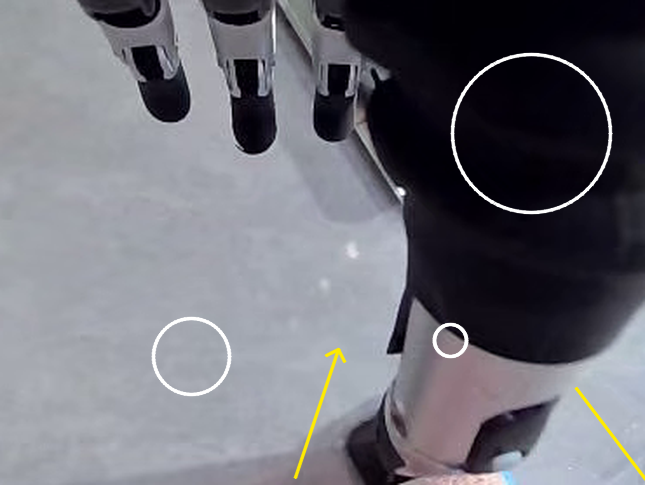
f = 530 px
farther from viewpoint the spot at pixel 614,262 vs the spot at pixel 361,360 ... The spot at pixel 361,360
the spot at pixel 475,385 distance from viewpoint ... 11.3cm
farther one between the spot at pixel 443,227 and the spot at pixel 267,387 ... The spot at pixel 267,387
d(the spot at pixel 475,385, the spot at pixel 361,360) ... 16.3cm
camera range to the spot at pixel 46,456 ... 24.0cm
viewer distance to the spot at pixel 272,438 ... 25.6cm
